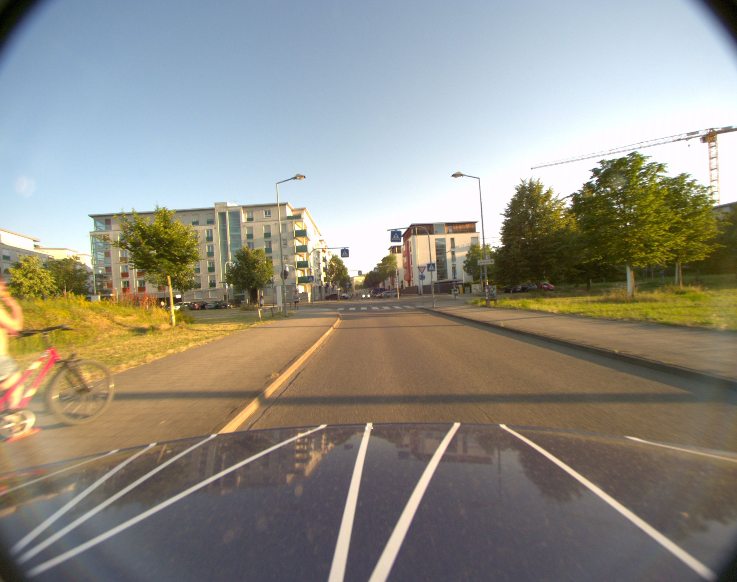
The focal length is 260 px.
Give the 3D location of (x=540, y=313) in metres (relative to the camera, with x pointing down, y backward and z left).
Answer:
(0.93, -12.16, -8.04)

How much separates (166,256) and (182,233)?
1124 mm

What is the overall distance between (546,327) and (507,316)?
343 centimetres

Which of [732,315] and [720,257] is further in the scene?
[720,257]

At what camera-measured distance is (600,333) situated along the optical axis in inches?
295

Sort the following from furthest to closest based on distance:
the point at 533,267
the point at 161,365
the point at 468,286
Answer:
the point at 468,286 > the point at 533,267 > the point at 161,365

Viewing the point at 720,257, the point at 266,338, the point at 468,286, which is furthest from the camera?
the point at 468,286

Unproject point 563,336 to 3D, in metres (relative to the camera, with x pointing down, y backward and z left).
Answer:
(1.22, -7.38, -5.51)

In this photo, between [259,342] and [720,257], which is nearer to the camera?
[259,342]

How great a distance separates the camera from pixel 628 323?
8.25 m

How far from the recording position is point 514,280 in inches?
945

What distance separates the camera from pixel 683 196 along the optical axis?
18.0 meters

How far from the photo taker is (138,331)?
11.2m

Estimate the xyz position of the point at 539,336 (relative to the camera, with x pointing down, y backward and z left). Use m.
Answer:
(1.28, -7.66, -5.02)

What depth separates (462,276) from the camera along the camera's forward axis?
54553 millimetres

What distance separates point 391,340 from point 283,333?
4.47 m

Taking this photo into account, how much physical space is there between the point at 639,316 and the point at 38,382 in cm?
1452

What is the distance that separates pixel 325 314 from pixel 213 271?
131 feet

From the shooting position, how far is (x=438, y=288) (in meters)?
47.2

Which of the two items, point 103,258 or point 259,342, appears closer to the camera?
point 259,342

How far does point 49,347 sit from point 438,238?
5589 cm

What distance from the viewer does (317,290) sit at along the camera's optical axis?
58.0 meters

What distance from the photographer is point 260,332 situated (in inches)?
418
